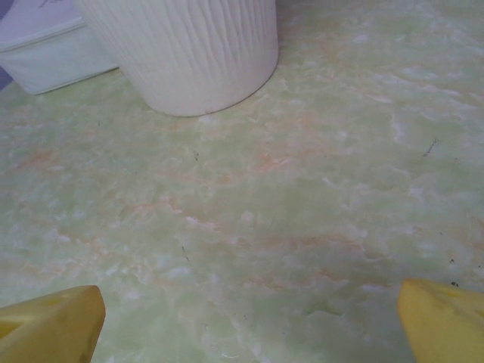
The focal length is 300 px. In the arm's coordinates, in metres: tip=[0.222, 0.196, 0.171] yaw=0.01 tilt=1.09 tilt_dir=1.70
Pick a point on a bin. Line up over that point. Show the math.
Bin: at (189, 53)
Going straight down, the gripper lands at: (298, 355)
Offset right in the image: about -0.069 m
Offset up in the image: about 0.263 m
Image right, in the arm's axes = (cos(yaw), sin(yaw)) = (cos(0.01), sin(0.01)) = (1.000, 0.010)
Image up, in the arm's axes = (-sin(yaw), cos(yaw)) = (-0.010, 1.000)
Move = offset right * image right + offset up * image up = -0.069 * (1.000, 0.010) + 0.263 * (-0.010, 1.000) = (-0.072, 0.262) m
New position = tip + move = (0.222, 0.196) + (-0.072, 0.262) = (0.150, 0.458) m
Length of the move = sqrt((-0.072)^2 + 0.262^2) = 0.272 m
Already lined up (within 0.02 m)? 0.272 >= 0.02, so no
